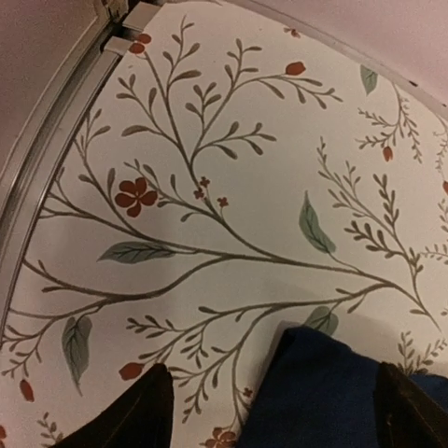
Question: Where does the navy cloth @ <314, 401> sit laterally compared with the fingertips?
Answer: 18mm to the right

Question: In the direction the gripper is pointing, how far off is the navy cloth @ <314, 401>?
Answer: 14mm

